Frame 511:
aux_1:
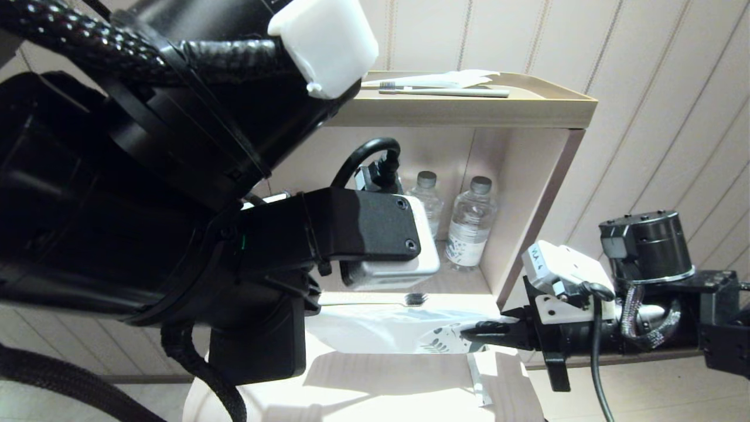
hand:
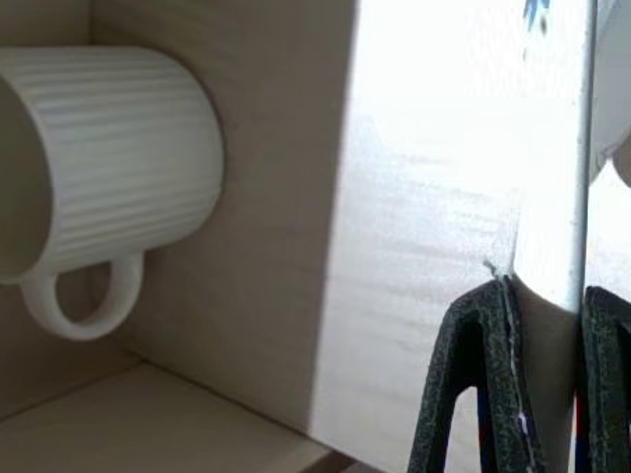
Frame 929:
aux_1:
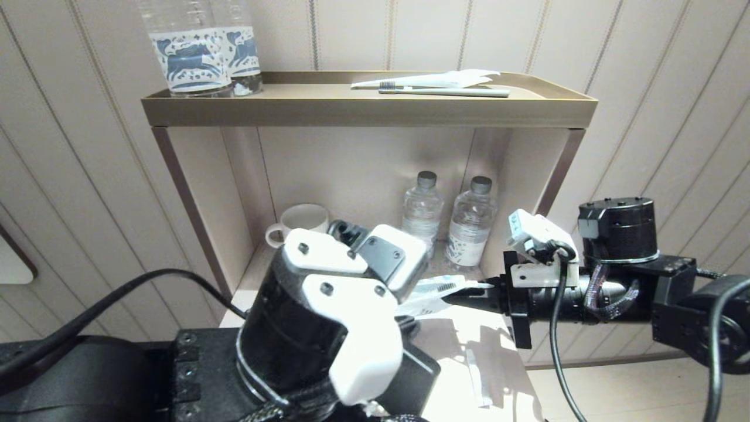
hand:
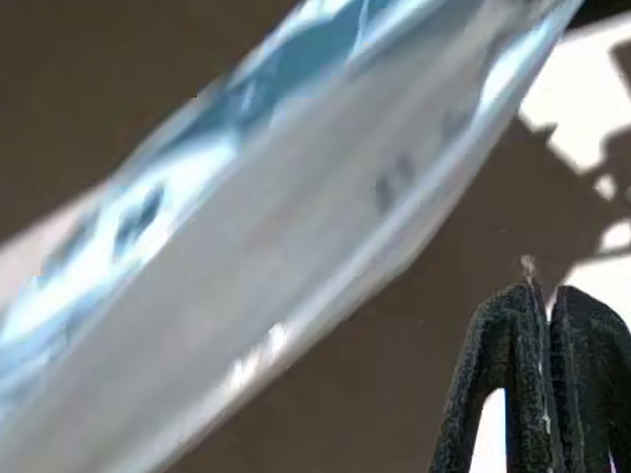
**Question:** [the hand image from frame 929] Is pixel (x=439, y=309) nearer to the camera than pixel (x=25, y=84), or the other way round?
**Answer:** pixel (x=439, y=309)

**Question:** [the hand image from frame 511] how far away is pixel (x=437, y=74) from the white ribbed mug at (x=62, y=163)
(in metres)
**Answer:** Looks like 0.143 meters.

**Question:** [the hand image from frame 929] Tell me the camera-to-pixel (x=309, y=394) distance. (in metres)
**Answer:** Around 0.278 meters.

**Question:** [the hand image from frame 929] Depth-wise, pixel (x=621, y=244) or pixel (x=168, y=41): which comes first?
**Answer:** Pixel (x=621, y=244) is closest.

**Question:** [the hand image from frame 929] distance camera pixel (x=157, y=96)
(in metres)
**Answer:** Roughly 0.324 meters.

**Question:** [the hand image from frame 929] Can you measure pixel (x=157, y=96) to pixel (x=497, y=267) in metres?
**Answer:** Approximately 0.128 meters.

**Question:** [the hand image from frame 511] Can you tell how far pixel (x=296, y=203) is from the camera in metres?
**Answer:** The camera is 0.408 meters from pixel (x=296, y=203).

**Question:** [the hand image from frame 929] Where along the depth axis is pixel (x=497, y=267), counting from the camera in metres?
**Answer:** Maybe 0.285 meters.

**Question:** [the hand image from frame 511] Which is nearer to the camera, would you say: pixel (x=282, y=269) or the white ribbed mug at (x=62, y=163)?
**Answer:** It looks like the white ribbed mug at (x=62, y=163) is nearer.

